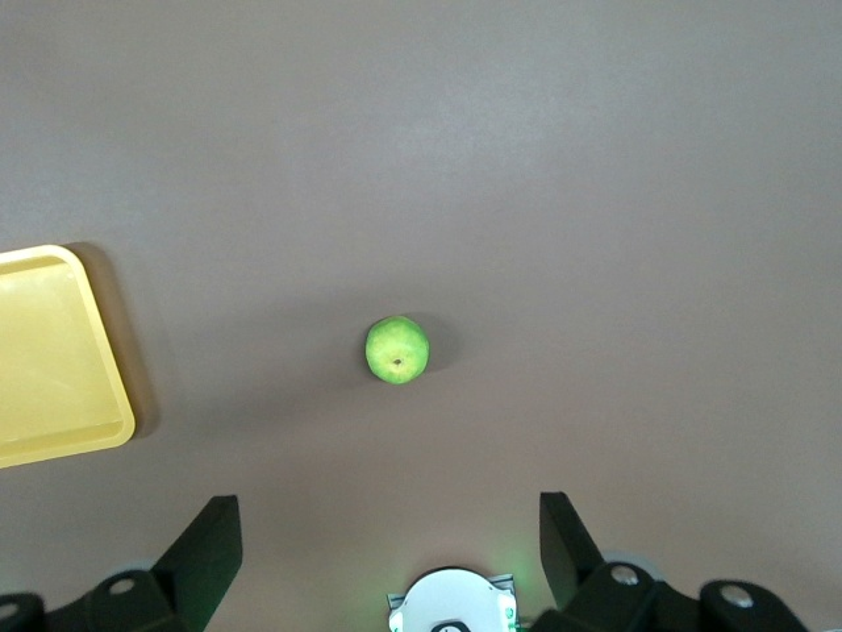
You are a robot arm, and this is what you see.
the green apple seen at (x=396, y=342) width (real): 0.073 m.
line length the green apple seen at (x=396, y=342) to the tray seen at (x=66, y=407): 0.456 m.
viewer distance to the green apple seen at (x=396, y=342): 0.593 m.
